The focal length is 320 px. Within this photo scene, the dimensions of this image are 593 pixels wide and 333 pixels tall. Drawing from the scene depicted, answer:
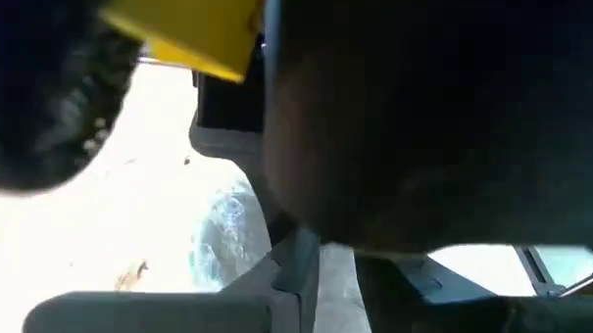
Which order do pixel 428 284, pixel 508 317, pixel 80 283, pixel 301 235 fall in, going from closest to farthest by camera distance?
pixel 508 317
pixel 428 284
pixel 301 235
pixel 80 283

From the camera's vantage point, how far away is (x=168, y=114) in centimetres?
29.2

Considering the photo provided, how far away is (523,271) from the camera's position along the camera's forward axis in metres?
0.21

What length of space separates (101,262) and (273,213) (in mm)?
149

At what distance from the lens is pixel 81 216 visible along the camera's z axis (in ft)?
0.70

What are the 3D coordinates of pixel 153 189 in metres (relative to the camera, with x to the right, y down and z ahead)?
(-0.104, 0.017, 0.233)

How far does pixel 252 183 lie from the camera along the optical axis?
0.10 meters

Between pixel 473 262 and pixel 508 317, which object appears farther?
pixel 473 262

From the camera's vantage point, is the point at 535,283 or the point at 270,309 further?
the point at 535,283

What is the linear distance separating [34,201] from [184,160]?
101 millimetres

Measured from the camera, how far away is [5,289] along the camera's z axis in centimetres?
18.0

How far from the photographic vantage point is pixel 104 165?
0.24 m

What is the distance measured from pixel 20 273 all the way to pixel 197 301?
0.715 ft

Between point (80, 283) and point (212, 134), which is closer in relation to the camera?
point (212, 134)

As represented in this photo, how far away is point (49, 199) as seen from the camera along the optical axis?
8.72 inches

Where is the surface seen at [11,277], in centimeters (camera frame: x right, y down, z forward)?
(-16.4, 6.4, 18.4)

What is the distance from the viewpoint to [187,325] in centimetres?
3.7

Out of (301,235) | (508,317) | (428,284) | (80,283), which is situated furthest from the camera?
(80,283)

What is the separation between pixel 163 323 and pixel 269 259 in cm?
3.7

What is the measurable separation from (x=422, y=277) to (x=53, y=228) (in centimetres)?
23.4

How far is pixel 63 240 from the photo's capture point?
0.20 m

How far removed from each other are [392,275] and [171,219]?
7.33 inches

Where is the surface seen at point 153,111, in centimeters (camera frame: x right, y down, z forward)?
(-13.1, -5.1, 29.4)
